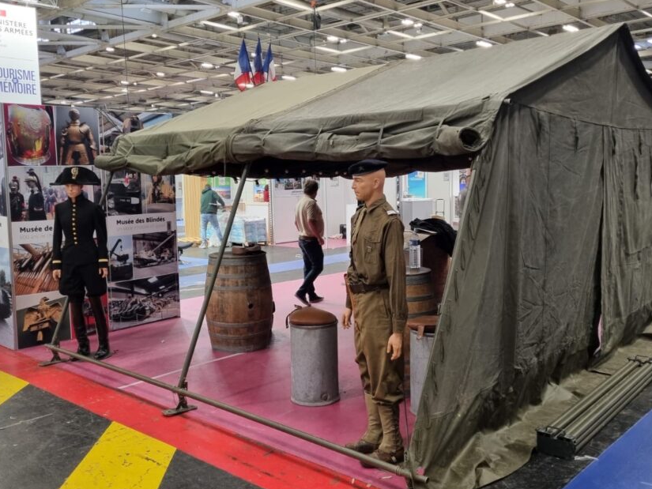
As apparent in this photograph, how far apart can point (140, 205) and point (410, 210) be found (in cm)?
930

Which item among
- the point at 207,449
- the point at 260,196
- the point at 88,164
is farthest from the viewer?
the point at 260,196

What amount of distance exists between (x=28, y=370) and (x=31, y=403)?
3.35 feet

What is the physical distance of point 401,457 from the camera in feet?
12.4

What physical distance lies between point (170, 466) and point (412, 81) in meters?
3.33

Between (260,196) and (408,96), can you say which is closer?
(408,96)

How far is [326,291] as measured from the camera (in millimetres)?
10014

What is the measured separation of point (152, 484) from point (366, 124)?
101 inches

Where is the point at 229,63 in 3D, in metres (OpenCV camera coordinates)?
(-2.84, -5.34, 18.05)

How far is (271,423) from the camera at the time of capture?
4.02m

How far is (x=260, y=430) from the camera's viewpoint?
4415mm

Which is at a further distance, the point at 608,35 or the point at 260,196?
the point at 260,196

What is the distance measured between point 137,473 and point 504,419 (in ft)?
7.81

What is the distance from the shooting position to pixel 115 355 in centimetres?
647

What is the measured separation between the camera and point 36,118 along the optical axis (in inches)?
265

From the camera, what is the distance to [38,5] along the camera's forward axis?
1027cm

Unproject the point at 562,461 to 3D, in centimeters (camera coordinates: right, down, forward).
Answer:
(148, 136, 381)

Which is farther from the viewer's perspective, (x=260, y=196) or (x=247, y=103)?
(x=260, y=196)

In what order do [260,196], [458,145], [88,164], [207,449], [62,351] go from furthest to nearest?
1. [260,196]
2. [88,164]
3. [62,351]
4. [207,449]
5. [458,145]

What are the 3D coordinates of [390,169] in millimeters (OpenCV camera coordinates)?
(820, -949, 7691)

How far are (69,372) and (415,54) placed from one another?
526 inches

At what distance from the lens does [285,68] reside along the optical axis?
19.1m

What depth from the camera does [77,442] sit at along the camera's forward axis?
14.3 feet
